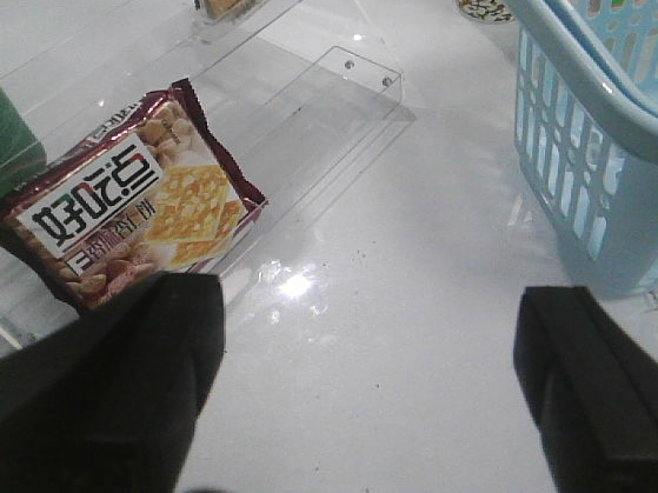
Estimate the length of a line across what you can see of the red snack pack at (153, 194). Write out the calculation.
True span ≈ 13.7 cm
Edge pixels: (37, 272), (222, 148)
Span in pixels = √((222 − 37)² + (272 − 148)²) = 223 px
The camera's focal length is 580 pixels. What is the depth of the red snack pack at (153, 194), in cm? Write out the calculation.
Depth = focal length × true span / span in pixels = 580 × 13.7 / 223 = 35.6 cm
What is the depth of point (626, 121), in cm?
25.5
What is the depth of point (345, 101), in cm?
54.3
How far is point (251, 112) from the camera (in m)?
0.543
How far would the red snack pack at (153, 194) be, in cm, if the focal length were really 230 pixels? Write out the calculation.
Depth = focal length × true span / span in pixels = 230 × 13.7 / 223 = 14.1 cm
